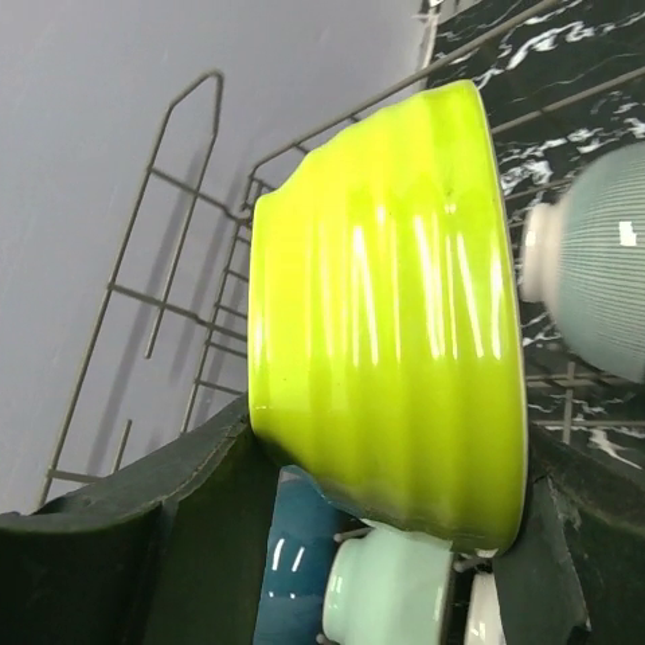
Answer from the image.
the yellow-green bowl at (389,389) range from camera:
9.5 centimetres
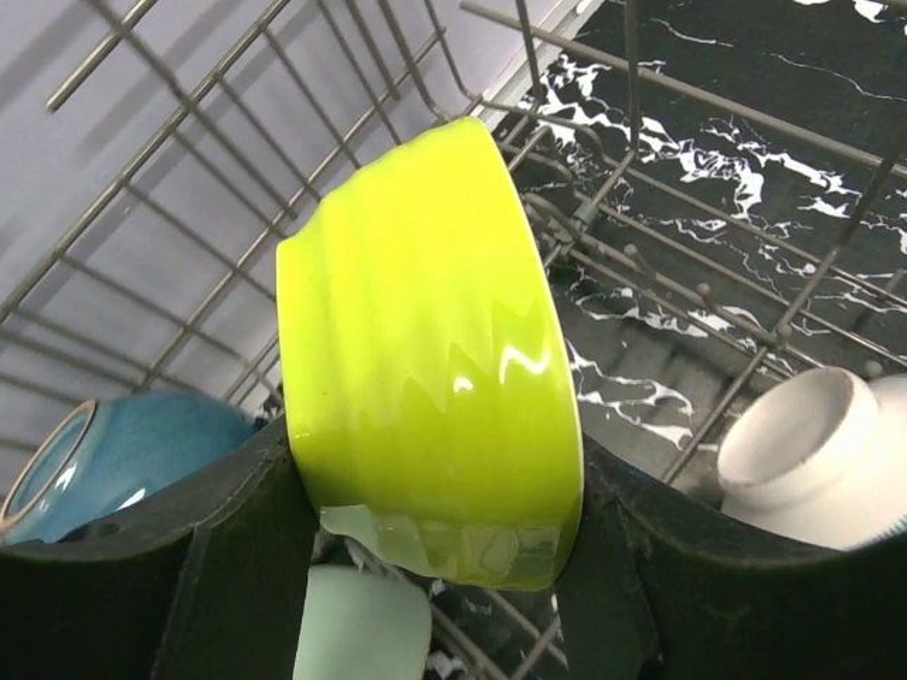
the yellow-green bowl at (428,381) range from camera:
9.5 centimetres
